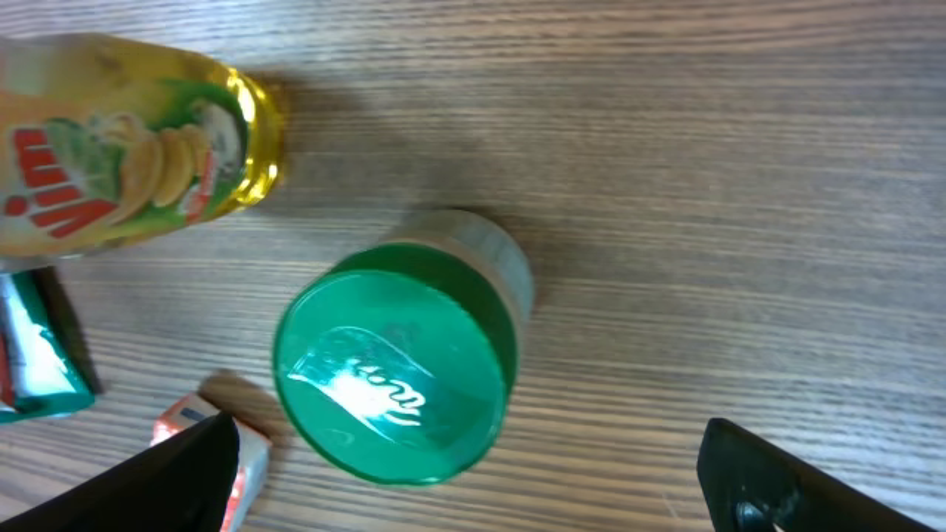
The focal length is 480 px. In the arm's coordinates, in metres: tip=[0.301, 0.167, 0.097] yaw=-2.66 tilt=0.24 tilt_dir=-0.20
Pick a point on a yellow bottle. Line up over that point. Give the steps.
Yellow bottle: at (142, 127)
Where the gripper would land: (487, 378)
Error right in the image ≈ -0.104 m
Error up in the image ≈ 0.060 m
Image right, in the arm's axes = (cos(yaw), sin(yaw)) = (cos(-2.66), sin(-2.66)) = (-0.886, -0.463)
Image up, in the arm's axes = (-sin(yaw), cos(yaw)) = (0.463, -0.886)
Move = error right · image right + error up · image up = -0.104 · (-0.886, -0.463) + 0.060 · (0.463, -0.886) = (0.120, -0.005) m
Target = tip + move = (0.301, 0.167) + (0.120, -0.005) = (0.421, 0.162) m
Length of the move = √(0.120² + (-0.005)²) = 0.120 m
Lined up before the move (within 0.02 m)? 0.120 ≥ 0.02, so no
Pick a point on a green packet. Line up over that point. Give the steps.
Green packet: at (50, 384)
Where the gripper would land: (487, 378)
Error right in the image ≈ -0.256 m
Error up in the image ≈ -0.078 m
Image right, in the arm's axes = (cos(yaw), sin(yaw)) = (cos(-2.66), sin(-2.66)) = (-0.886, -0.463)
Image up, in the arm's axes = (-sin(yaw), cos(yaw)) = (0.463, -0.886)
Move = error right · image right + error up · image up = -0.256 · (-0.886, -0.463) + (-0.078) · (0.463, -0.886) = (0.191, 0.188) m
Target = tip + move = (0.301, 0.167) + (0.191, 0.188) = (0.492, 0.355) m
Length of the move = √(0.191² + 0.188²) = 0.268 m
Lined up before the move (within 0.02 m)? 0.268 ≥ 0.02, so no
